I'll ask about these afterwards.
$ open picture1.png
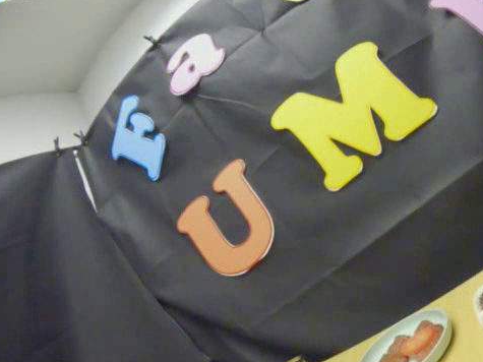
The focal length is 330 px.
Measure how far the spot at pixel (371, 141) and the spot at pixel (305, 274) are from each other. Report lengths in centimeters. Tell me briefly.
44.2 centimetres
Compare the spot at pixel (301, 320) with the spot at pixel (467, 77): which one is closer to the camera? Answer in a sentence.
That's the spot at pixel (467, 77).
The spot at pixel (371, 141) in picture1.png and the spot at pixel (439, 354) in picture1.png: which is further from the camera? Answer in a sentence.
The spot at pixel (371, 141) in picture1.png sits farther back.
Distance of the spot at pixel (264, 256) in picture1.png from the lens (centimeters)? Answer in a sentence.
It's about 91.7 centimetres away.
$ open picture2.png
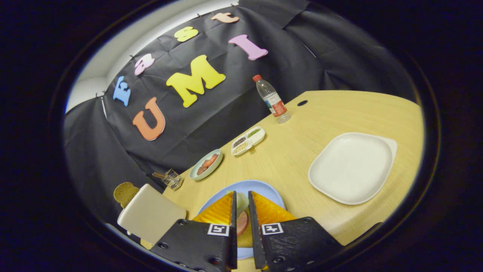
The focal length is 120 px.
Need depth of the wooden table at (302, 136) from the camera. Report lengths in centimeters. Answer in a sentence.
It's roughly 32.7 centimetres from the lens.
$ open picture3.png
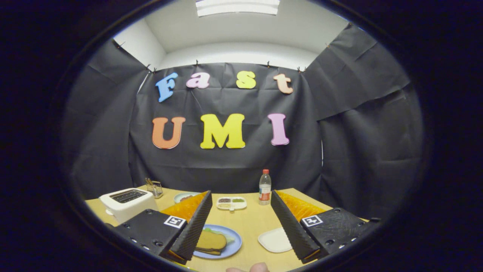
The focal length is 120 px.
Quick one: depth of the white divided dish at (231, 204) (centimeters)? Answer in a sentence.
I'd say 55.7 centimetres.
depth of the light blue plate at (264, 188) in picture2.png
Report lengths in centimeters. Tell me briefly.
21.4 centimetres, roughly.
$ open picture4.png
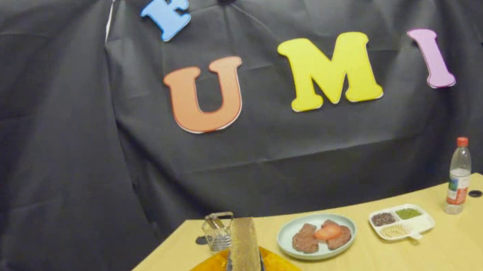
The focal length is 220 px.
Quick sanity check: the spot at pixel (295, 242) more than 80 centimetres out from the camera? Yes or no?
No
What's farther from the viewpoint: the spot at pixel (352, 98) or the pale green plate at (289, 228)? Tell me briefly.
The spot at pixel (352, 98), by depth.
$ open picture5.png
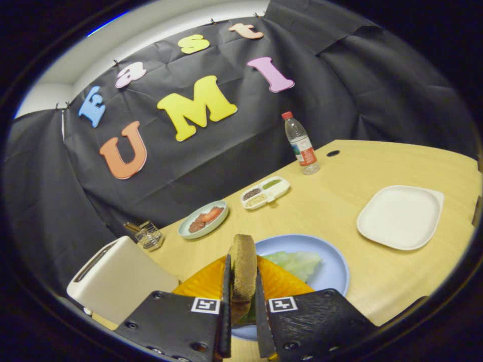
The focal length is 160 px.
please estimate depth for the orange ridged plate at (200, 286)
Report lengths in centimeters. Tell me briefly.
Depth: 8.0 centimetres.
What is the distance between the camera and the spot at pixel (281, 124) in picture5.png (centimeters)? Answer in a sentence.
Its depth is about 79.9 centimetres.
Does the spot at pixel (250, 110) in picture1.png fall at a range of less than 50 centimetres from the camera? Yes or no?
No
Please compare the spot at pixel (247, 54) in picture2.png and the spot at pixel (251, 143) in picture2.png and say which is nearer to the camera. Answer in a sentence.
It's the spot at pixel (251, 143) in picture2.png.
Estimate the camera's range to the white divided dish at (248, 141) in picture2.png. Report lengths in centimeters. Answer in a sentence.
Its depth is about 49.7 centimetres.
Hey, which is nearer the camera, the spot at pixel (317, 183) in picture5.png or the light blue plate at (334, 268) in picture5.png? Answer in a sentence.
The light blue plate at (334, 268) in picture5.png sits closer.
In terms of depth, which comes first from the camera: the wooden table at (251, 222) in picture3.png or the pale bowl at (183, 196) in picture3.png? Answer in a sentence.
The wooden table is nearer the lens.
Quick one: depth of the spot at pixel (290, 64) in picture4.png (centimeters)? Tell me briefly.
Looks like 78.6 centimetres.
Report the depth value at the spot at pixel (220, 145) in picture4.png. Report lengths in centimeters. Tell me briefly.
Somewhere near 83.8 centimetres.
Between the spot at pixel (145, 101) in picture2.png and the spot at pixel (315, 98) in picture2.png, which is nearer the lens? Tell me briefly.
Looks like the spot at pixel (315, 98) in picture2.png.
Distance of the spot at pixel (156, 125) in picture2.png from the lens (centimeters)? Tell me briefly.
Roughly 73.7 centimetres from the viewpoint.
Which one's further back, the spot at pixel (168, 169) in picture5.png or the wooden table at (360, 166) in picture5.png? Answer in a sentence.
I think the spot at pixel (168, 169) in picture5.png.
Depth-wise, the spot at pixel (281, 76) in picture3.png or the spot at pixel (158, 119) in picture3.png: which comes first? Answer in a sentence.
The spot at pixel (158, 119) in picture3.png is in front.
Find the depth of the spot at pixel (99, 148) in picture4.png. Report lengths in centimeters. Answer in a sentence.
It's about 73.5 centimetres away.
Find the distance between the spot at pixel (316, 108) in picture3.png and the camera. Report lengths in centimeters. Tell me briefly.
Looks like 99.8 centimetres.
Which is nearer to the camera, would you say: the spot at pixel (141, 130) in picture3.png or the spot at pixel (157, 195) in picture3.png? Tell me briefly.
Going with the spot at pixel (157, 195) in picture3.png.
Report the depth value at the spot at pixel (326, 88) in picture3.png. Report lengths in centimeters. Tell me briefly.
Looks like 83.7 centimetres.
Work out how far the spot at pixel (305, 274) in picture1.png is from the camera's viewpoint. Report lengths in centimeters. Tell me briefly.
Roughly 85.0 centimetres from the viewpoint.
